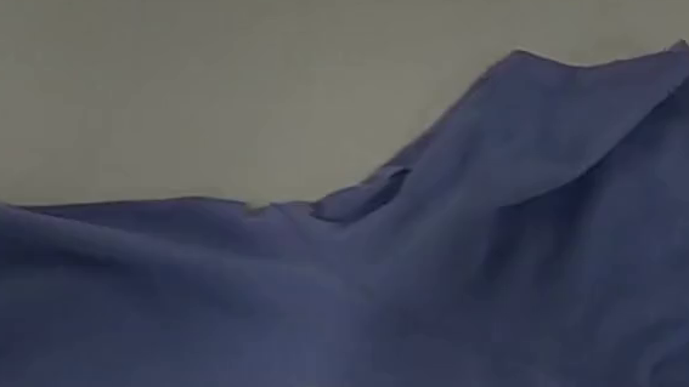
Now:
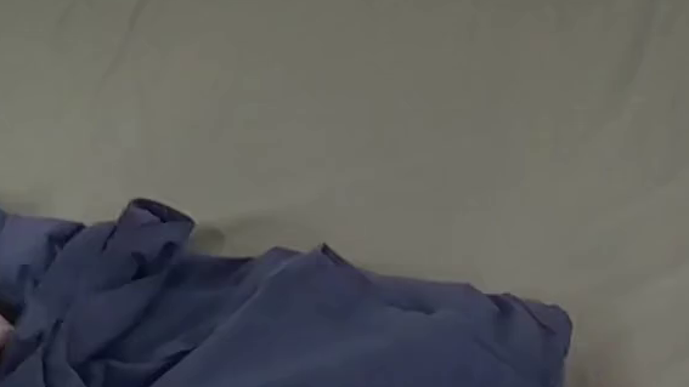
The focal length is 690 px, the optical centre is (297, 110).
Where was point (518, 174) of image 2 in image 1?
out of view
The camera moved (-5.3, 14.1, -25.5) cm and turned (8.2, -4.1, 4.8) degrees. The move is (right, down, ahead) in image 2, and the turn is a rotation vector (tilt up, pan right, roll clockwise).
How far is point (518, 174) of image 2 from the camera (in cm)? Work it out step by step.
Match in image 1: out of view, so can't triangulate
Depth ≈ 40.4 cm
